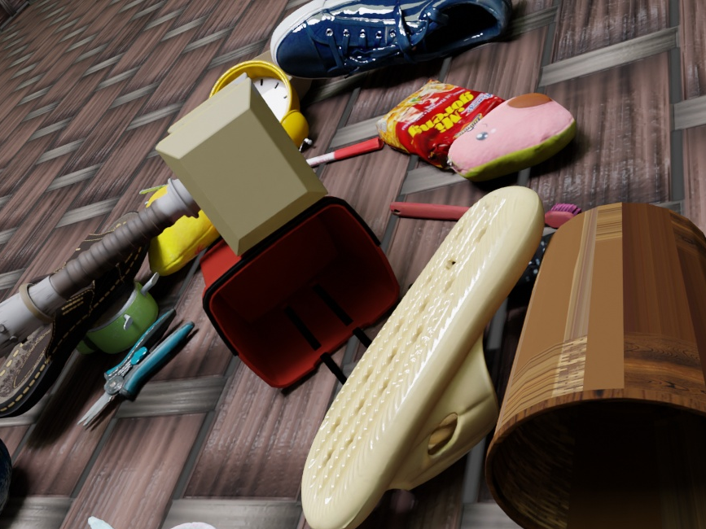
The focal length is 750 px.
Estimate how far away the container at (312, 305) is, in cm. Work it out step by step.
Edges: (219, 336), (390, 264)
Actual span across the line of sight ≈ 15.0 cm
Span in pixels = sqrt((390 - 219)^2 + (336 - 264)^2) = 186 px
Distance from the camera = focal length * actual span / span in pixels = 750 * 15.0 / 186 = 60.5 cm
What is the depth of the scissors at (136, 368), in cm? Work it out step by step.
Edges: (189, 321), (87, 426)
Actual span across the line of sight ≈ 14.8 cm
Span in pixels = sqrt((189 - 87)^2 + (426 - 321)^2) = 146 px
Distance from the camera = focal length * actual span / span in pixels = 750 * 14.8 / 146 = 76.0 cm
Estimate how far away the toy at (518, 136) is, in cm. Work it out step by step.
Edges: (456, 173), (564, 107)
Actual span across the line of sight ≈ 11.3 cm
Span in pixels = sqrt((564 - 456)^2 + (173 - 107)^2) = 127 px
Distance from the camera = focal length * actual span / span in pixels = 750 * 11.3 / 127 = 66.7 cm
